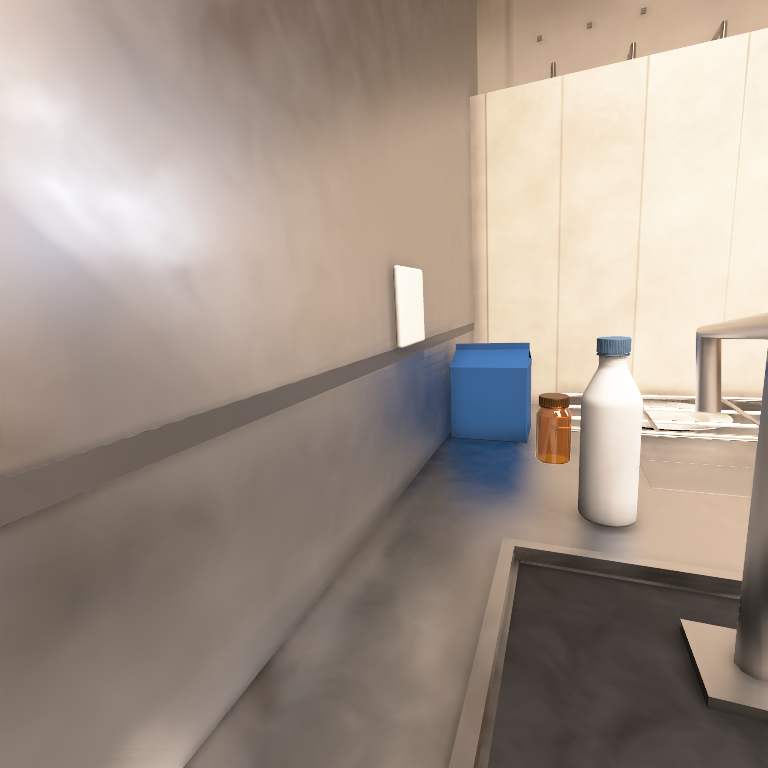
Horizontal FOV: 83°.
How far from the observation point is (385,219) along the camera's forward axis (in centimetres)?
59.8

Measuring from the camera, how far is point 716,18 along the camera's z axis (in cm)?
134.6

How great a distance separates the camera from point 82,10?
218mm

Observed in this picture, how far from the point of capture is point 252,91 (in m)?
0.338

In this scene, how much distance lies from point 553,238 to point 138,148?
1.058m

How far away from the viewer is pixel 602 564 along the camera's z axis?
0.458 m

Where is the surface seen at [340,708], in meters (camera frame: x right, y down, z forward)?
(-0.033, 0.244, 0.324)

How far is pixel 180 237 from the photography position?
277mm

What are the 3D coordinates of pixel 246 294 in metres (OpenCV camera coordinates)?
(-0.107, -0.070, 0.337)

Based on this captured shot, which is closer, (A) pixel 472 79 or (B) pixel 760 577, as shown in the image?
(B) pixel 760 577

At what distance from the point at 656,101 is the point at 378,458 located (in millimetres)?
1041

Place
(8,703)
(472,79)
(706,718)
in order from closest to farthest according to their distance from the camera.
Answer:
(8,703), (706,718), (472,79)

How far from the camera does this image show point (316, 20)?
423 mm

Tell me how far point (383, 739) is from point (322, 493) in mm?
212

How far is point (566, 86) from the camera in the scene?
1032mm

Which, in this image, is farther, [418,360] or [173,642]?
[418,360]

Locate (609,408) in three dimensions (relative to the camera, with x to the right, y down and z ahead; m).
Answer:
(0.273, 0.030, 0.522)

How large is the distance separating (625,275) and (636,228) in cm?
11.0

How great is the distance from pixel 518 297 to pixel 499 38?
1118mm

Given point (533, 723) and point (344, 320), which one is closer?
point (533, 723)

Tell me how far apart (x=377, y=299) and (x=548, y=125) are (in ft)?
2.703

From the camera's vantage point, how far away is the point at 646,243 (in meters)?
1.032

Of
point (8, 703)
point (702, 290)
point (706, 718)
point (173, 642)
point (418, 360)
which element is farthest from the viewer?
point (702, 290)
